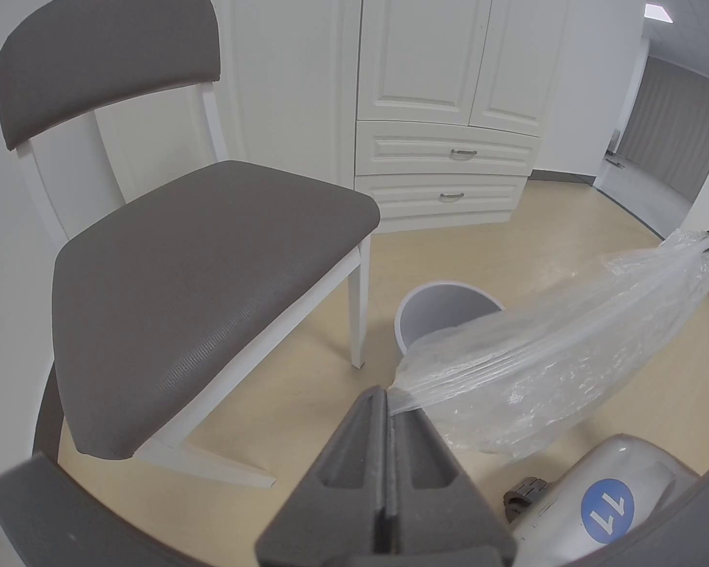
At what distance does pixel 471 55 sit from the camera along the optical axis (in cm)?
53.2

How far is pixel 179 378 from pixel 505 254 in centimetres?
107.5

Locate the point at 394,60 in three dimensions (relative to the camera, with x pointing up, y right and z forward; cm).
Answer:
(62.2, 9.6, 53.8)

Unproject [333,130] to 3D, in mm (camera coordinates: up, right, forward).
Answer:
(452, -72, 667)

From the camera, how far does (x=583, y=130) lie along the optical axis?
1.270 m

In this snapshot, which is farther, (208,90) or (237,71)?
(237,71)

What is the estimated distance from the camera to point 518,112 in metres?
0.681

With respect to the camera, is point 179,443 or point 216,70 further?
point 216,70

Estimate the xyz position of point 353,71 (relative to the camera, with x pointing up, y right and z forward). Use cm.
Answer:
(57.7, -1.8, 55.0)

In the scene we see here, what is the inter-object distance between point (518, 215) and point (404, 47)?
1.035m

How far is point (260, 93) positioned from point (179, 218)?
0.509 metres

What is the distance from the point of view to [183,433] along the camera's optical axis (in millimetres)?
186

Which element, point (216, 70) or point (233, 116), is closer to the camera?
point (216, 70)

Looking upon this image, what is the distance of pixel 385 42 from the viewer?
1.631 ft

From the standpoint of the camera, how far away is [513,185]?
926mm

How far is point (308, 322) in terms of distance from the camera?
0.706 meters

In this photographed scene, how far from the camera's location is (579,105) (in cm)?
112.0

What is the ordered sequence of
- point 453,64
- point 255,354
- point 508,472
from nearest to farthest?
point 255,354 < point 508,472 < point 453,64

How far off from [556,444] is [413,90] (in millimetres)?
1037

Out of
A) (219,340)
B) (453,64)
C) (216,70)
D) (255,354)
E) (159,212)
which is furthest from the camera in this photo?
(453,64)

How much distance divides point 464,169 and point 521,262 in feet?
1.450

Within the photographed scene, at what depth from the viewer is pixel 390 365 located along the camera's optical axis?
612 millimetres

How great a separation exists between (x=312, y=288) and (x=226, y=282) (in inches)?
4.06
